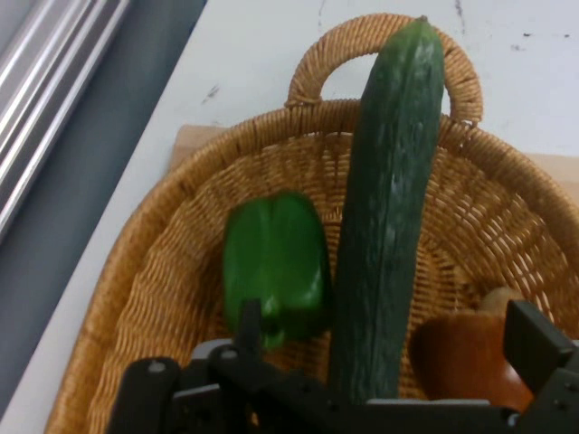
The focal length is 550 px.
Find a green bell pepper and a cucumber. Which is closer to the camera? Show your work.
Green bell pepper: at (277, 262), depth ≈ 28.8 cm
Cucumber: at (388, 217), depth ≈ 25.3 cm
Comparison: 25.3 < 28.8
Answer: cucumber
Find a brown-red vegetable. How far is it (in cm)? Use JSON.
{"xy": [465, 357], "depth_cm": 26.3}
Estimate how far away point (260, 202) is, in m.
0.314
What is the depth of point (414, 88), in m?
0.250
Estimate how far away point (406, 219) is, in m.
0.255
